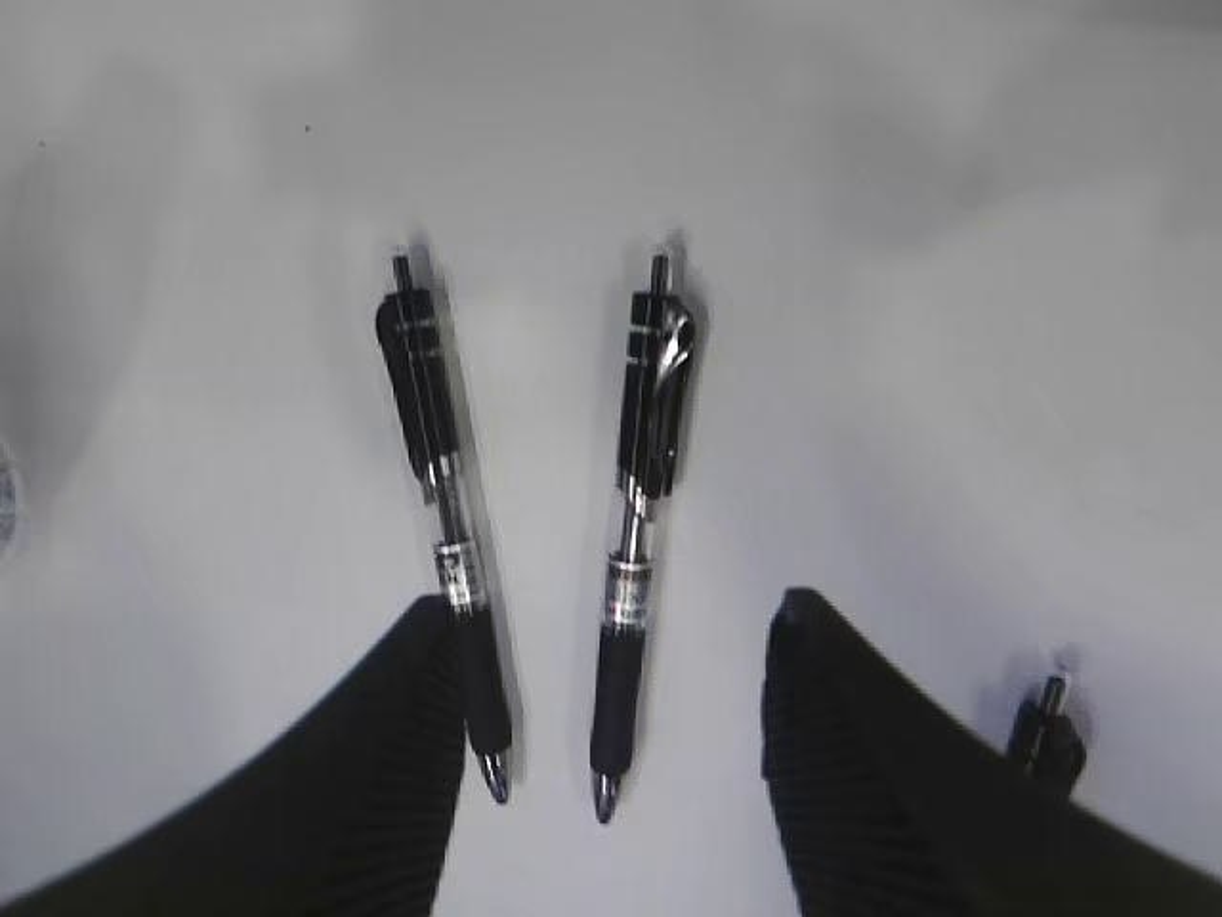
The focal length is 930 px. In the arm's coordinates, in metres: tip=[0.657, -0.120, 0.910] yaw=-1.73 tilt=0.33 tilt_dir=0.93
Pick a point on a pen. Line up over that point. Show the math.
Pen: pixel (409, 335)
Going straight down, the gripper lands at: (734, 403)
Error right in the picture ≈ -0.082 m
Error up in the picture ≈ 0.014 m
Picture right, in the arm's axes = (cos(yaw), sin(yaw)) = (cos(-1.73), sin(-1.73)) = (-0.159, -0.987)
Picture up, in the arm's axes = (-sin(yaw), cos(yaw)) = (0.987, -0.159)
Move = error right * picture right + error up * picture up = -0.082 * (-0.159, -0.987) + 0.014 * (0.987, -0.159) = (0.027, 0.079) m
Target = tip + move = (0.657, -0.120) + (0.027, 0.079) = (0.684, -0.041) m
Distance to move = sqrt(0.027^2 + 0.079^2) = 0.083 m
Already lined up (within 0.02 m)? 0.083 >= 0.02, so no
